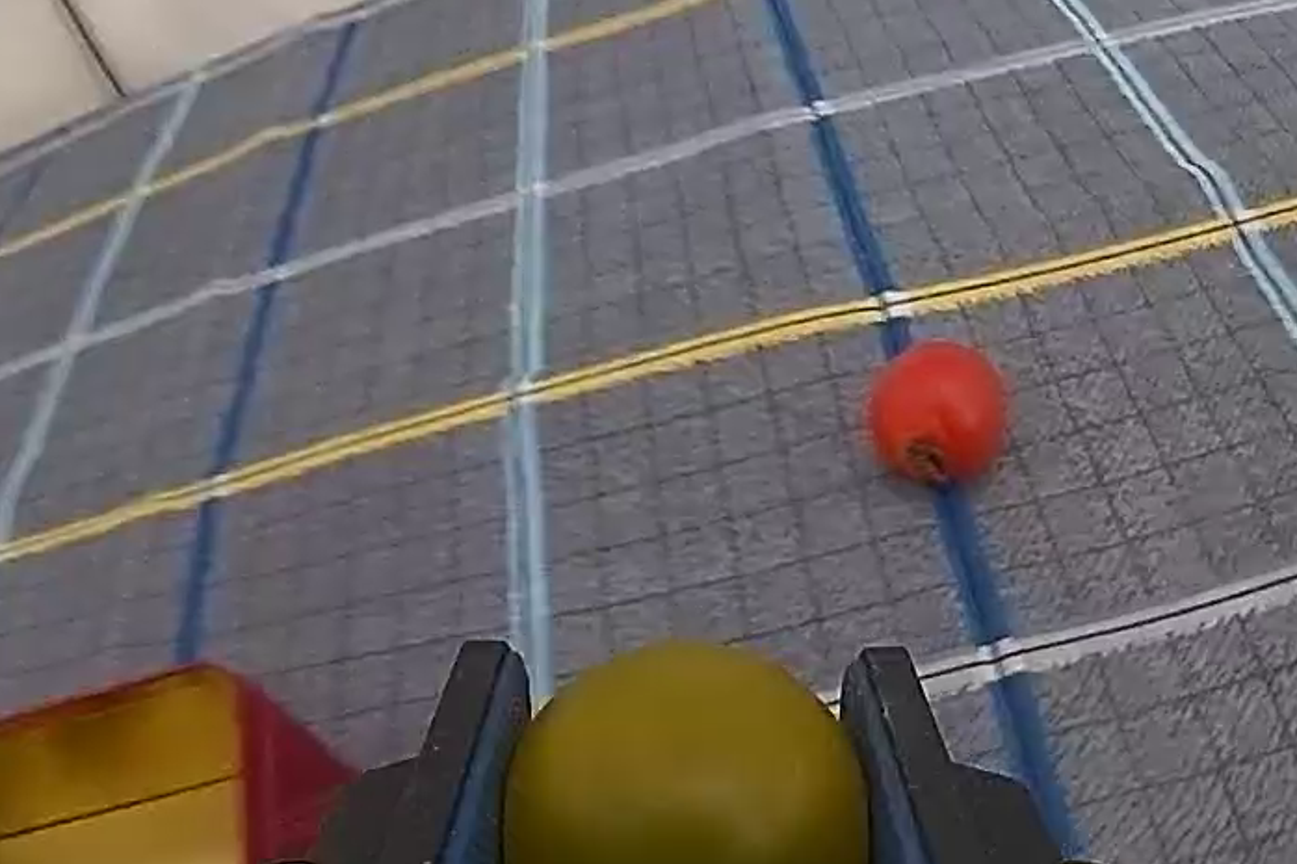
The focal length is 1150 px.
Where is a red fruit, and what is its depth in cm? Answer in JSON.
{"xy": [935, 411], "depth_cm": 24.9}
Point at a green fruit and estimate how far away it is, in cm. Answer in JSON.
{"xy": [684, 835], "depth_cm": 9.2}
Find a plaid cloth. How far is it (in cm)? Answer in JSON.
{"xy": [1232, 420], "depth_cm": 25.0}
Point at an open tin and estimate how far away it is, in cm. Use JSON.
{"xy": [6, 792], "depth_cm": 24.0}
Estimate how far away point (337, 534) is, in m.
0.307
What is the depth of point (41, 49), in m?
1.079
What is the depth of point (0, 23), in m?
1.048
